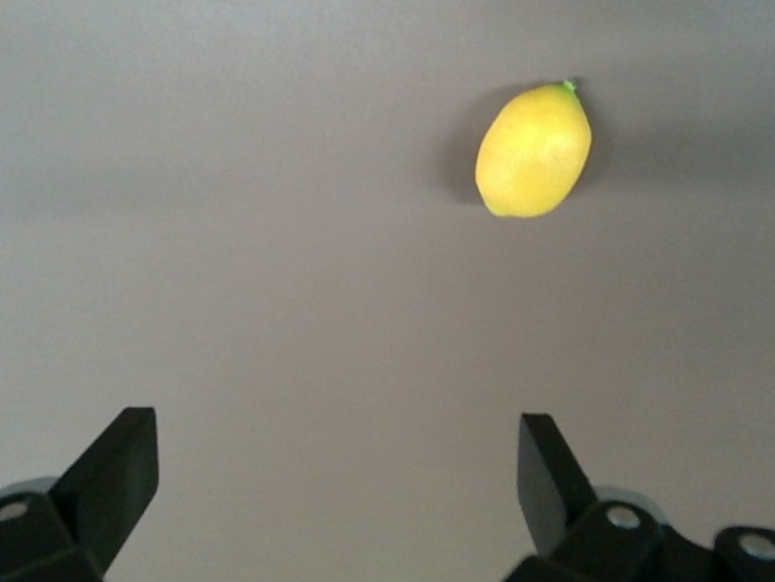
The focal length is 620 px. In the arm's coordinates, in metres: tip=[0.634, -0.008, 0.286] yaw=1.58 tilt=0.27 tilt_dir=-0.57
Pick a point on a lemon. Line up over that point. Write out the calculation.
Lemon: pixel (536, 145)
Going straight down, the gripper lands at: (421, 175)
Offset right in the image ≈ 0.072 m
Offset up in the image ≈ 0.033 m
Image right, in the arm's axes = (cos(yaw), sin(yaw)) = (cos(1.58), sin(1.58)) = (-0.009, 1.000)
Image up, in the arm's axes = (-sin(yaw), cos(yaw)) = (-1.000, -0.009)
Move = offset right * image right + offset up * image up = 0.072 * (-0.009, 1.000) + 0.033 * (-1.000, -0.009) = (-0.034, 0.072) m
New position = tip + move = (0.634, -0.008) + (-0.034, 0.072) = (0.600, 0.064) m
Distance to move = sqrt((-0.034)^2 + 0.072^2) = 0.080 m
Already lined up (within 0.02 m)? 0.080 >= 0.02, so no
